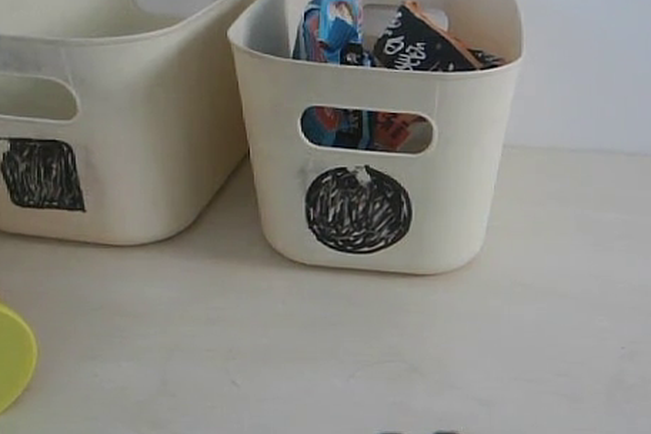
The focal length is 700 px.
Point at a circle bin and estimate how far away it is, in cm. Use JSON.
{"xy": [437, 192], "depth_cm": 43.1}
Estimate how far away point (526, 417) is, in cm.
37.6
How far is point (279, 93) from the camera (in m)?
0.40
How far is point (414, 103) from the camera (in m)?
0.39
